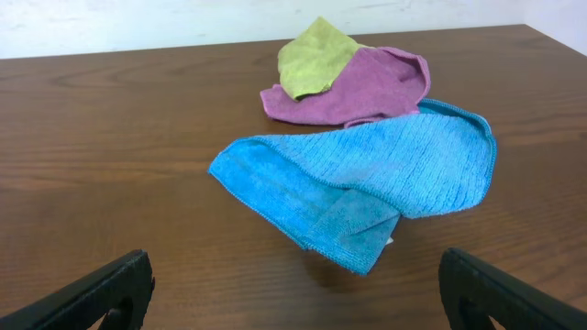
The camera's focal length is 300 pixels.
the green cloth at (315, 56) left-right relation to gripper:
right
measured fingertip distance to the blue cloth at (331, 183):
19.9 centimetres
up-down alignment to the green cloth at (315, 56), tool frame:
up by 3.4 centimetres
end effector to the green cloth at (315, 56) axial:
38.7 centimetres
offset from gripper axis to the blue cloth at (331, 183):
right by 3.8 centimetres, down by 6.7 centimetres
